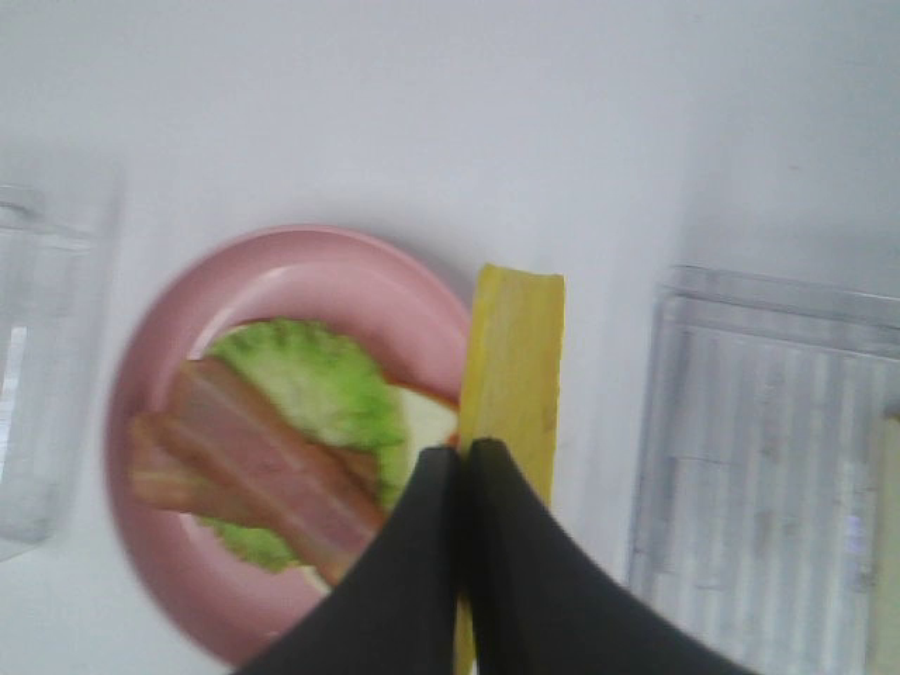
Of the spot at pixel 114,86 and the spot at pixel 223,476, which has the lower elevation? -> spot at pixel 114,86
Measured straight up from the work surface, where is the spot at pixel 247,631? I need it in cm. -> 1.6
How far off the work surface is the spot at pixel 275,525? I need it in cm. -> 3.1
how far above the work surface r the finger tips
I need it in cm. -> 21.2
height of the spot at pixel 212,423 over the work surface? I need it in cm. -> 3.3
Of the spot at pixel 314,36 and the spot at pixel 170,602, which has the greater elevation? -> spot at pixel 170,602
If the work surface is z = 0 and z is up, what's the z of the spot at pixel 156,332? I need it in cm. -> 2.4
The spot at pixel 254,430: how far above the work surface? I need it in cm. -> 3.1
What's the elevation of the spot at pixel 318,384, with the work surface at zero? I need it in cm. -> 2.6
